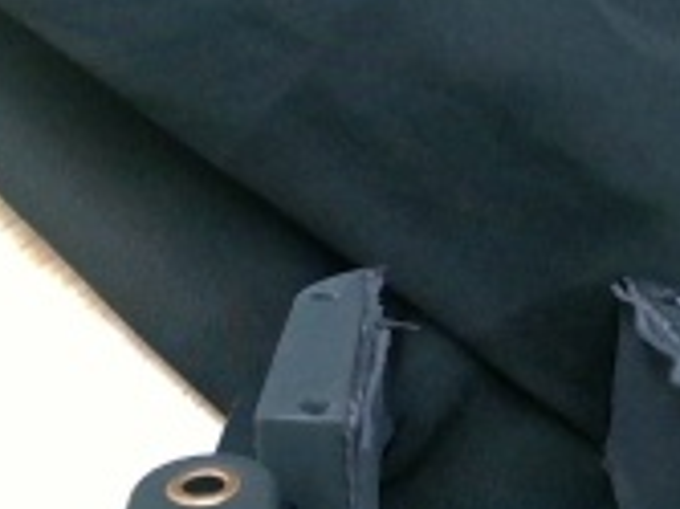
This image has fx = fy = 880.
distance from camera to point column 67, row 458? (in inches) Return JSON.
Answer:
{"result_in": 4.7}
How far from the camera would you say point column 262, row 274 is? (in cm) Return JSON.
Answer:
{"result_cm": 12.0}
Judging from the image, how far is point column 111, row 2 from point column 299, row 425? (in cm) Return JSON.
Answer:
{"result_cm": 8.2}
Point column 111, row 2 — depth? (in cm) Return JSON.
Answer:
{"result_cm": 13.2}
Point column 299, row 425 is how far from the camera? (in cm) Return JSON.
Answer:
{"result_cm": 7.4}
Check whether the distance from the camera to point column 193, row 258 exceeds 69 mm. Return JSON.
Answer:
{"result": true}
